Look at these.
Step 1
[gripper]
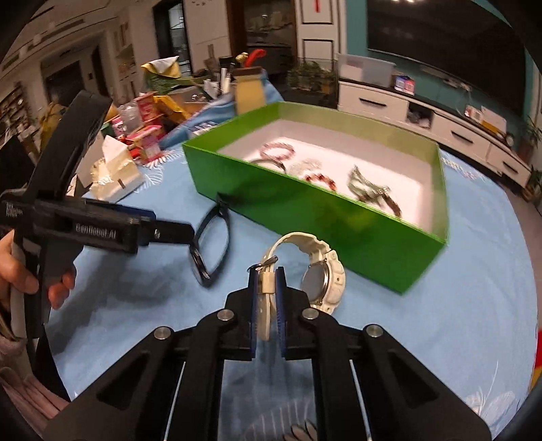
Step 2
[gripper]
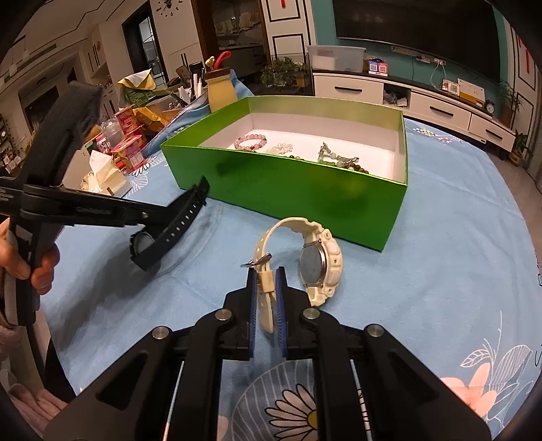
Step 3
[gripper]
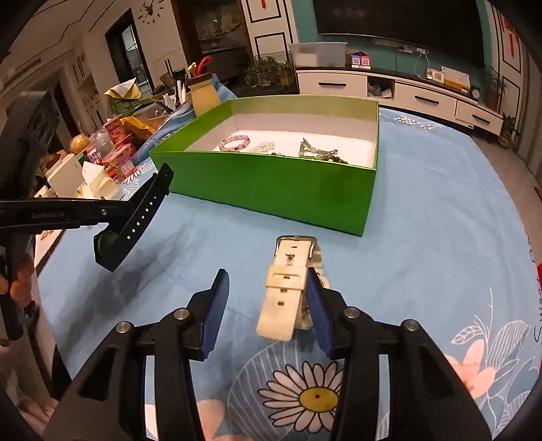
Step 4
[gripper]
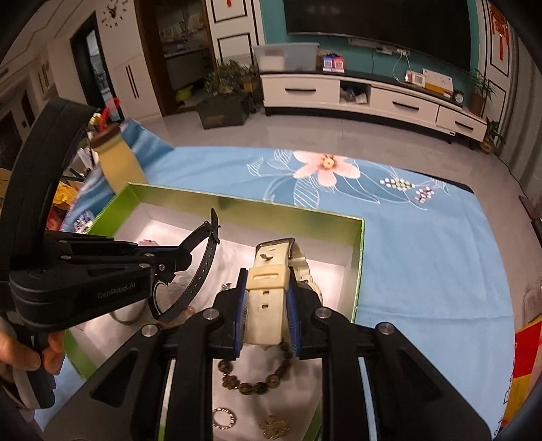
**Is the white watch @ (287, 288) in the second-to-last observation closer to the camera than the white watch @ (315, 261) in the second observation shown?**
Yes

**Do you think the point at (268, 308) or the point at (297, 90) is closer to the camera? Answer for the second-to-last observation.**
The point at (268, 308)

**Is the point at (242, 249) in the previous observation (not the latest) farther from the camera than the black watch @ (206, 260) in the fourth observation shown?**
Yes

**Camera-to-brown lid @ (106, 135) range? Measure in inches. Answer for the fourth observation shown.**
Around 9.3 in

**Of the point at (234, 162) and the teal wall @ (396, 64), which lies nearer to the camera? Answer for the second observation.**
The point at (234, 162)

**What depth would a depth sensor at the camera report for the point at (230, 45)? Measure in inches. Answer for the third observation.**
Around 109.6 in

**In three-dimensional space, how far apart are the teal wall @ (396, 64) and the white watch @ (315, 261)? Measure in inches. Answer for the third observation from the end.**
Around 83.4 in

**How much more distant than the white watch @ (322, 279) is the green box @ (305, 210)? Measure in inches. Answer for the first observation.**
Around 1.3 in

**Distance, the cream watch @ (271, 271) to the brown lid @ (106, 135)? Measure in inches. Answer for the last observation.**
Around 13.0 in

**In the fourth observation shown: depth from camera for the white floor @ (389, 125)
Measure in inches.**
Around 53.4 in

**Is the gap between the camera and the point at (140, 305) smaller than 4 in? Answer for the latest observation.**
No

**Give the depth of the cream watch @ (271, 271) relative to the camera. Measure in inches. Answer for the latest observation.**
Around 4.2 in

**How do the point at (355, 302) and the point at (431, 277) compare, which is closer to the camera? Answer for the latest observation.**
The point at (355, 302)

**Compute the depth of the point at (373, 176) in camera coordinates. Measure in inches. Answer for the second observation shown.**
Around 4.9 in

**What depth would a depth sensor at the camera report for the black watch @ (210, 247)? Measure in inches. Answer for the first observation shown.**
Around 8.0 in

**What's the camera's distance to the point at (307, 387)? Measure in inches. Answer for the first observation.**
Around 4.3 in

